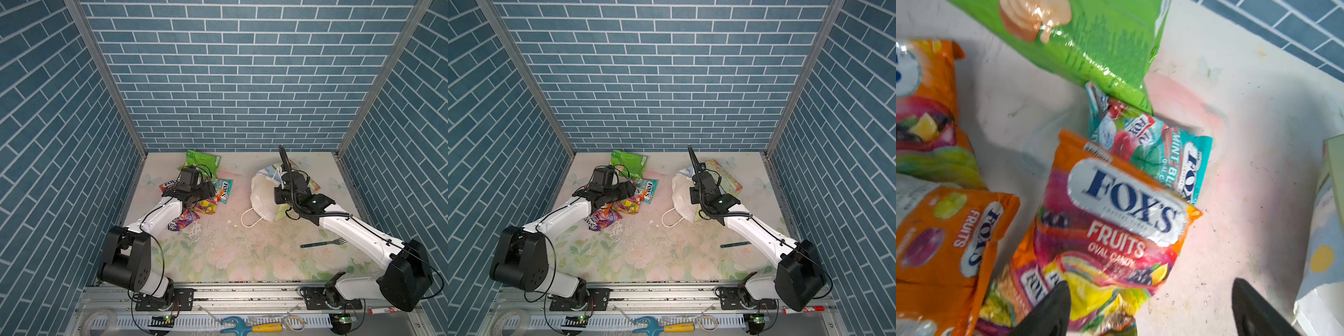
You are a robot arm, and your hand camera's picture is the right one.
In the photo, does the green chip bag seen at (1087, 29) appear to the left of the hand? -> yes
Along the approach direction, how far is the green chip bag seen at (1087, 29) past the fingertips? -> About 131 mm.
